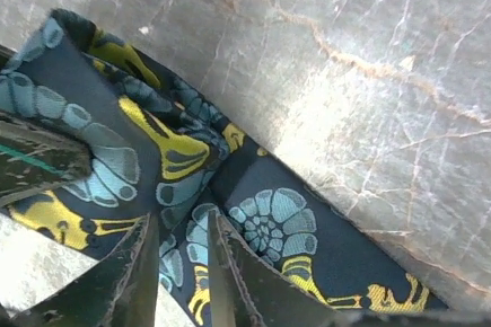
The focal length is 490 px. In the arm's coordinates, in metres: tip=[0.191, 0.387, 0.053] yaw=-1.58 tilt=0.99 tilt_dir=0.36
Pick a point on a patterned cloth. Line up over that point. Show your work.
Patterned cloth: pixel (181, 166)
Going straight down, the gripper lands at: (240, 214)
Offset right in the picture: about -0.006 m
Offset up in the picture: about 0.018 m
Picture right, in the arm's axes = (cos(yaw), sin(yaw)) = (cos(-1.58), sin(-1.58)) = (-0.009, -1.000)
Picture up, in the arm's axes = (-sin(yaw), cos(yaw)) = (1.000, -0.009)
Move = offset right * picture right + offset up * picture up = -0.006 * (-0.009, -1.000) + 0.018 * (1.000, -0.009) = (0.018, 0.006) m
Target = tip + move = (0.191, 0.387) + (0.018, 0.006) = (0.209, 0.393) m
Distance to move = sqrt(0.018^2 + 0.006^2) = 0.019 m
Lined up to begin with (within 0.02 m)? 0.019 < 0.02, so yes
